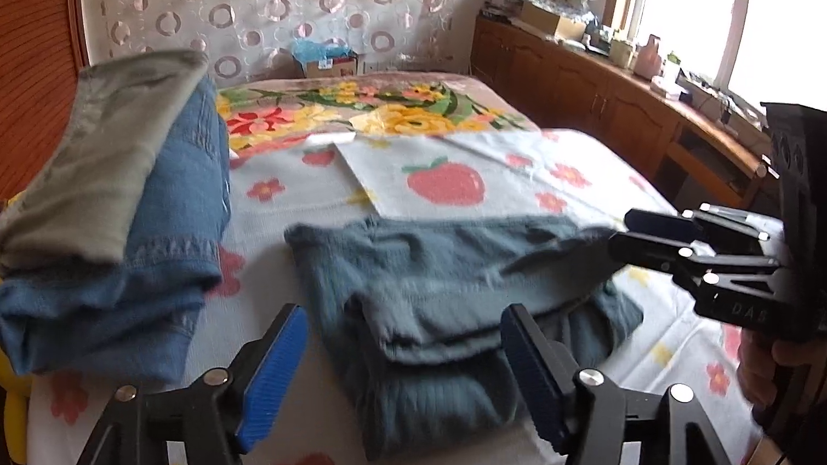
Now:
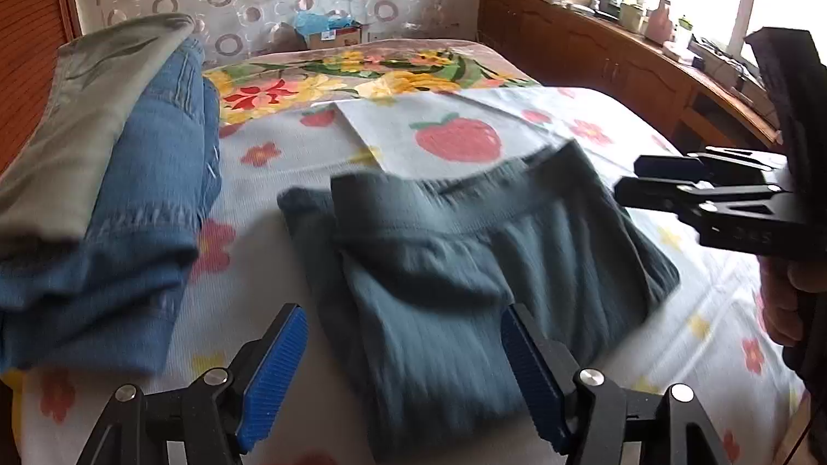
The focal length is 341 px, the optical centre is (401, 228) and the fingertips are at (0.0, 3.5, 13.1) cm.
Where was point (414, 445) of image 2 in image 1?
[402, 449]
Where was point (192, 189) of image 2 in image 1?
[215, 224]
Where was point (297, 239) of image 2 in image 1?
[302, 269]
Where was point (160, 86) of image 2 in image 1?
[184, 126]
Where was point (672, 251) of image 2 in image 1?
[639, 287]
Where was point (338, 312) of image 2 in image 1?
[339, 331]
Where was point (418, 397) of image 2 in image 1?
[408, 406]
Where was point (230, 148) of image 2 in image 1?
[237, 181]
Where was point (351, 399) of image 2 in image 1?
[347, 406]
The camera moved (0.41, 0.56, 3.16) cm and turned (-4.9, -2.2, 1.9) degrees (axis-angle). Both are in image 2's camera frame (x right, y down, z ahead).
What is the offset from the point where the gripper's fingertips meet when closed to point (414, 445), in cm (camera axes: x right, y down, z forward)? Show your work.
Match in image 1: (402, 449)
Lens distortion: too large to triangulate
Depth ≈ 11.8 cm
Right of the camera ≈ 0.5 cm
Down from the camera ≈ 8.8 cm
Offset = (right, down, depth) - fingertips = (0.5, 8.8, 11.8) - (0.0, 3.5, 13.1) = (0.5, 5.3, -1.3) cm
Between the fingers? no
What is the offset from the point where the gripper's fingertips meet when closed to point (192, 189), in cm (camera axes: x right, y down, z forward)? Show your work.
Match in image 1: (215, 224)
Lens distortion: too large to triangulate
Depth ≈ 14.2 cm
Right of the camera ≈ -10.1 cm
Down from the camera ≈ -1.9 cm
Offset = (right, down, depth) - fingertips = (-10.1, -1.9, 14.2) - (0.0, 3.5, 13.1) = (-10.1, -5.4, 1.1) cm
Between the fingers? no
